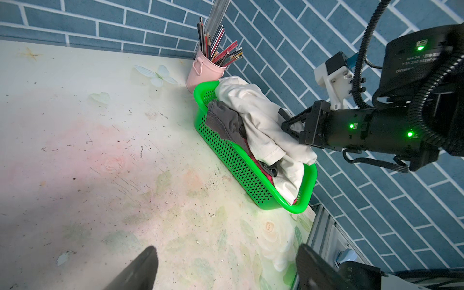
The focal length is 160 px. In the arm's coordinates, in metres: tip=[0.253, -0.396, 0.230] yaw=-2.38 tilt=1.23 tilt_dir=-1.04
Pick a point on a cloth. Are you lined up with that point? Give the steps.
Cloth: pixel (224, 122)
Spot straight below the gripper: (143, 285)
Gap right in the picture ~ 0.061 m
Gap up in the picture ~ 0.249 m
Picture right, in the arm's axes = (cos(yaw), sin(yaw)) = (cos(-2.38), sin(-2.38)) = (-0.724, -0.690)
Picture up, in the arm's axes = (-sin(yaw), cos(yaw)) = (0.690, -0.724)
Move = gap right * picture right + gap up * picture up = 0.061 * (-0.724, -0.690) + 0.249 * (0.690, -0.724) = (0.128, -0.222) m
Target = tip + move = (0.253, -0.396) + (0.128, -0.222) = (0.381, -0.618) m
Distance to move = sqrt(0.128**2 + (-0.222)**2) = 0.256 m
Lined up (within 0.02 m)? 0.256 >= 0.02, so no
